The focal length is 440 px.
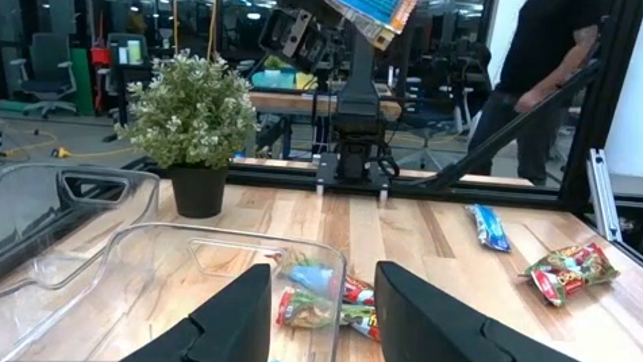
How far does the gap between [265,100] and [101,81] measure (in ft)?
12.309

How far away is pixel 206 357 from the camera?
0.059 metres

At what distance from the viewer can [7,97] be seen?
16.486 ft

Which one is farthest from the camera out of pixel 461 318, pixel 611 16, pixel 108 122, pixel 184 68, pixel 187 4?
pixel 108 122

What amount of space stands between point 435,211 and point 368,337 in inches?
15.03

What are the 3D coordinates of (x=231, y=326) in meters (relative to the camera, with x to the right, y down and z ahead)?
(-0.015, 0.024, 0.069)

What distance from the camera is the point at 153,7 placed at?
4772mm

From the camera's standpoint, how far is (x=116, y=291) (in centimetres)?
43.5

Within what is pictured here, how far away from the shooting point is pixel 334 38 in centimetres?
40.2

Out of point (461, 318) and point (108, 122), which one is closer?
point (461, 318)

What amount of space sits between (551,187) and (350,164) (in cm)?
37.7

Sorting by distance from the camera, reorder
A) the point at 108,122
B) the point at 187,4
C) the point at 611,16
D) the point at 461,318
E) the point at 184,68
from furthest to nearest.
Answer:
the point at 108,122, the point at 187,4, the point at 611,16, the point at 184,68, the point at 461,318

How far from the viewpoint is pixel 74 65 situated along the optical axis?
5038 mm

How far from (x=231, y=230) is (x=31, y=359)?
0.308m

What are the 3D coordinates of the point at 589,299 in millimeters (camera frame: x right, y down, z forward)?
(293, 130, 492)

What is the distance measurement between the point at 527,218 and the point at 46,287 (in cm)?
69.0

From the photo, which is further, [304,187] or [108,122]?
[108,122]

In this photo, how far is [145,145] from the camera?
1.808 feet

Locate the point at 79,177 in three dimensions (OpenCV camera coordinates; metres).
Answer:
(-0.392, -0.006, 0.678)

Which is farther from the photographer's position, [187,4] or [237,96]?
[187,4]

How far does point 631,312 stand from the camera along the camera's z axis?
0.470 meters

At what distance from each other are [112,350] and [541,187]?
2.505 ft

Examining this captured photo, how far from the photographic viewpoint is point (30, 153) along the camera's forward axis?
405.3 cm
